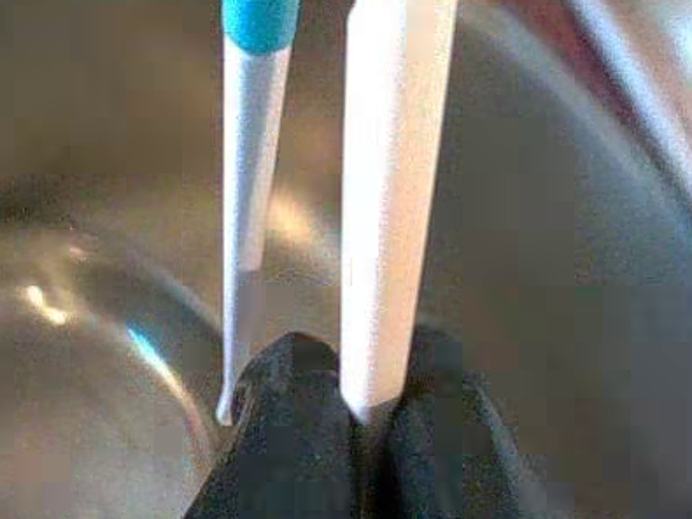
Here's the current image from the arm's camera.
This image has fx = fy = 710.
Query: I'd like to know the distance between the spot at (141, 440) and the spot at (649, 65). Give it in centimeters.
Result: approx 26 centimeters
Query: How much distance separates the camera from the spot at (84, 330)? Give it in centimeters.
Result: Around 27 centimeters.
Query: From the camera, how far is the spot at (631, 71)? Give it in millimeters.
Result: Estimated at 256 millimeters.
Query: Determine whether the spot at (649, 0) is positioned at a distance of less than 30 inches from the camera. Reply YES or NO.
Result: YES
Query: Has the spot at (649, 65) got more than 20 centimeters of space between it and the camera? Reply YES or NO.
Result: YES
